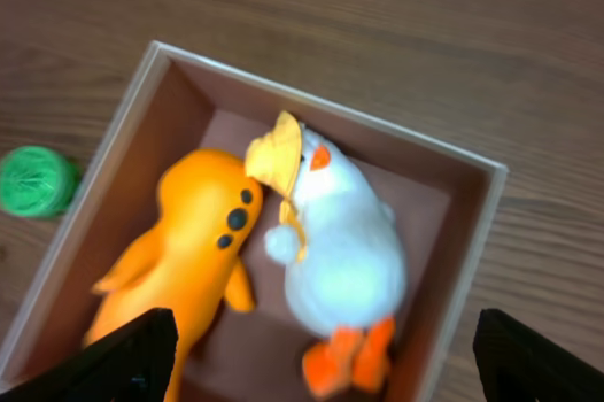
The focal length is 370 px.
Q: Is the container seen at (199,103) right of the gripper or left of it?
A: Left.
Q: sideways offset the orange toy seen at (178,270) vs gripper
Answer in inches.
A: 3.2 inches left.
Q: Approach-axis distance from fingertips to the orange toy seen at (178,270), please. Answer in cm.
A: Roughly 10.4 centimetres.
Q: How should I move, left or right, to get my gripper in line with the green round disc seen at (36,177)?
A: Left.
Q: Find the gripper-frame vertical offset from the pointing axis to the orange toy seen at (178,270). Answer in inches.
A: 2.3 inches down.
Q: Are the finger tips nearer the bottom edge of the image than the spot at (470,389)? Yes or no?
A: No.
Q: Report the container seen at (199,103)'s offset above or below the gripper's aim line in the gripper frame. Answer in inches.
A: 0.8 inches up.
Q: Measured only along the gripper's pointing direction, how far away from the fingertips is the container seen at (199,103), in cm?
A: Roughly 18.9 centimetres.
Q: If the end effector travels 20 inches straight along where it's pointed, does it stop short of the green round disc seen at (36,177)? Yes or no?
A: No.
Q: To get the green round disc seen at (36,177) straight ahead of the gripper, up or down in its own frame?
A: Down.
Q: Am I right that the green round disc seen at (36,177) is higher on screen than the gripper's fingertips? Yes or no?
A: Yes.
